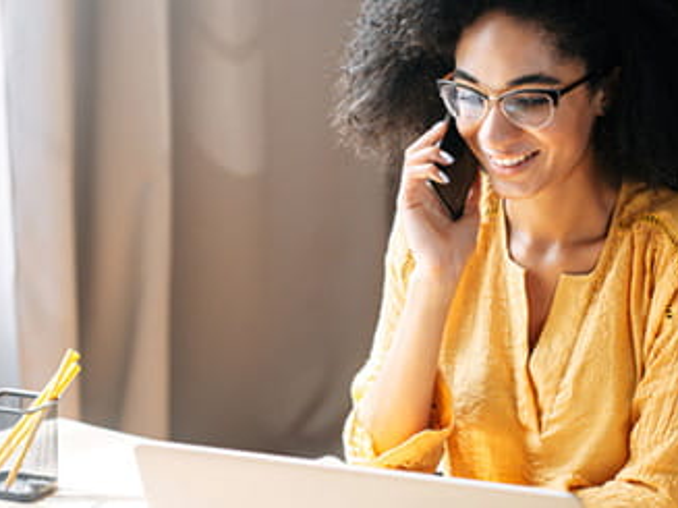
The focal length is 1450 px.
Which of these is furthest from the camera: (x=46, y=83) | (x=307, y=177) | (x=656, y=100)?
(x=307, y=177)

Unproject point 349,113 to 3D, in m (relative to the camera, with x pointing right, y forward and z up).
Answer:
(0.01, 1.51, 0.15)

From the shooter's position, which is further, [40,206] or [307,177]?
[307,177]

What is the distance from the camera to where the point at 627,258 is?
1.37 m

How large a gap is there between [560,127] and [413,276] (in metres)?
0.22

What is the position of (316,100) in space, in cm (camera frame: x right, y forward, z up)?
(-4, 277, 29)

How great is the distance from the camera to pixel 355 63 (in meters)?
1.49

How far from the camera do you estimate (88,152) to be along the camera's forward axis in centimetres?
233

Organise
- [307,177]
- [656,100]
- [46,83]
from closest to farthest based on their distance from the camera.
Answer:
[656,100] → [46,83] → [307,177]

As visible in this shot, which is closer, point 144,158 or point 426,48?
point 426,48

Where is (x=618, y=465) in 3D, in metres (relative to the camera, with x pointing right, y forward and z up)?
(0.26, 1.34, -0.20)

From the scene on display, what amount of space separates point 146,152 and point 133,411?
17.2 inches

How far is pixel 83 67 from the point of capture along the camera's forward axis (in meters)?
2.30

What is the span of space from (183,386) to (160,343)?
0.74 feet

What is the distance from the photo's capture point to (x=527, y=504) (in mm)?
959

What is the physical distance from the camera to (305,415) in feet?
9.55

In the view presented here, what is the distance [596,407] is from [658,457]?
0.10 metres

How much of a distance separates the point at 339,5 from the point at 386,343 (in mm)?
1435

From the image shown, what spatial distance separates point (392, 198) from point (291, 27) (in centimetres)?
49

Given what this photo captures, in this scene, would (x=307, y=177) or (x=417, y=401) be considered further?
(x=307, y=177)

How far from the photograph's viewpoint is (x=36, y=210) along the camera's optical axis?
2171 mm

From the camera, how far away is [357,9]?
281 centimetres

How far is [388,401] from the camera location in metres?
1.39
